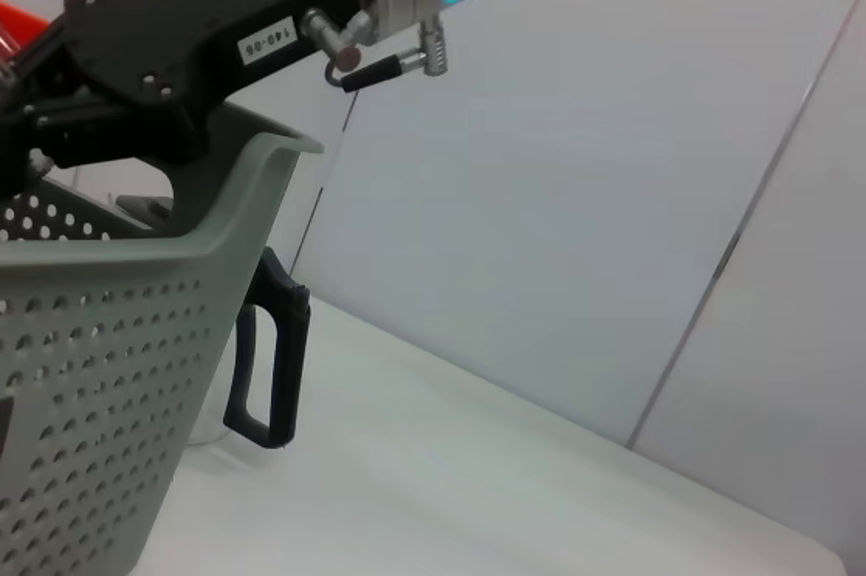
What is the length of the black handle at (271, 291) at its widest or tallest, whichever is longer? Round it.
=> Around 10cm, longest side.
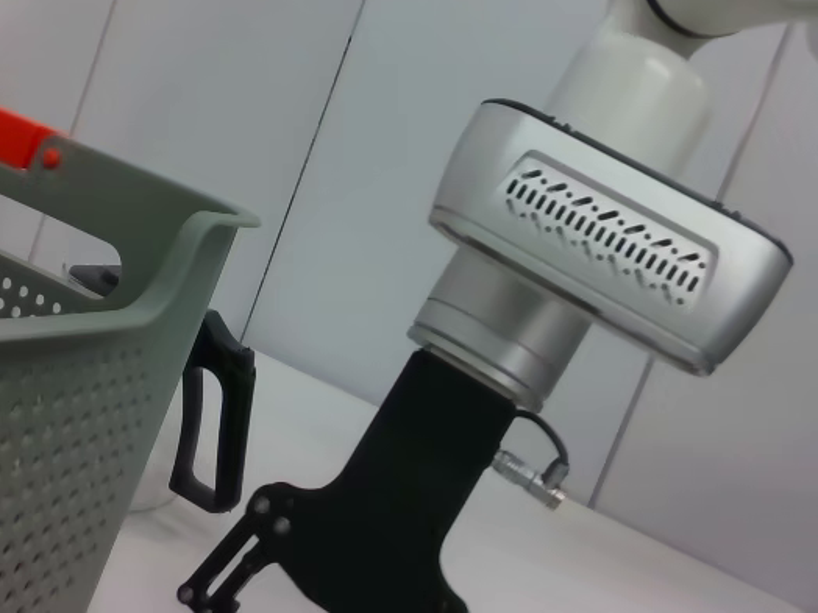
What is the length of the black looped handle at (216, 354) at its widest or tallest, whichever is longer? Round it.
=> Around 10cm, longest side.
